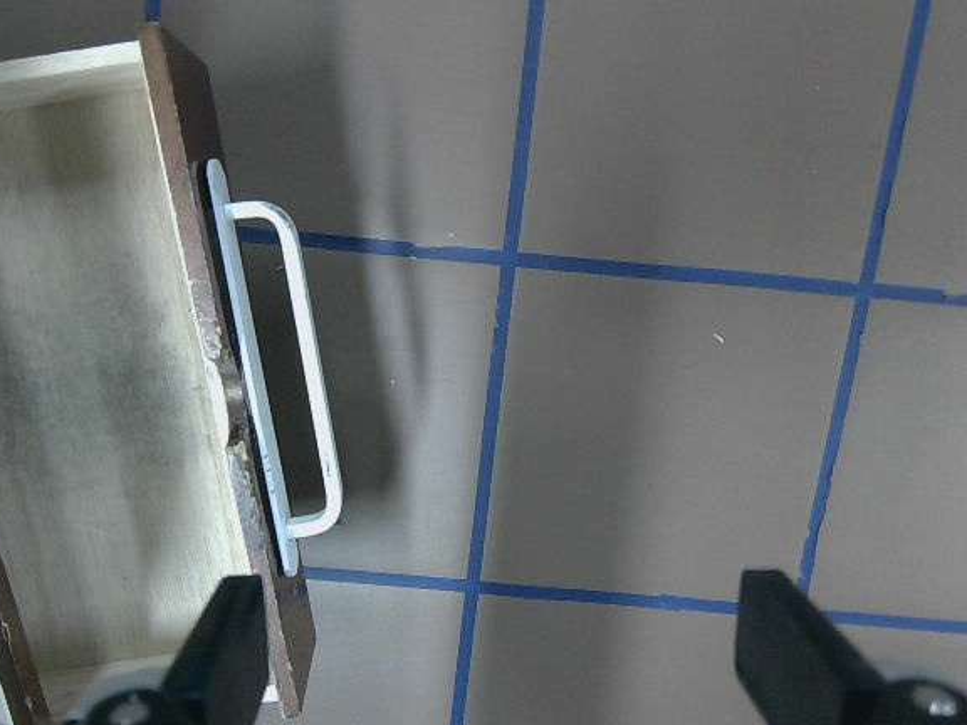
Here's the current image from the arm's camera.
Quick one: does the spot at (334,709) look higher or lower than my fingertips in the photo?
lower
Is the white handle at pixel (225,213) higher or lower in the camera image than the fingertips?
higher
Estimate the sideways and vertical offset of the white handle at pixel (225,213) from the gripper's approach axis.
left by 12 centimetres, then up by 8 centimetres
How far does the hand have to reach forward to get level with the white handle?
22 centimetres
